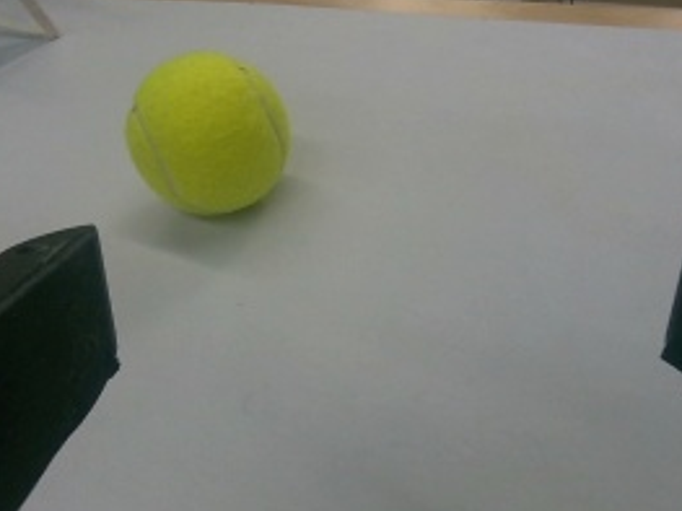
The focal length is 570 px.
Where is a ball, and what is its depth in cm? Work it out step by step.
Position in the image: (208, 133)
Endpoints: (149, 73), (268, 193)
Apparent size = √((268 - 149)² + (193 - 73)²) = 169 px
Physical size ≈ 6.4 cm
Depth = focal length × physical size / apparent size = 570 × 6.4 / 169 = 21.6 cm
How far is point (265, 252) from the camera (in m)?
0.229
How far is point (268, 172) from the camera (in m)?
0.227
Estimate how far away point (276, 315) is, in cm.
20.1
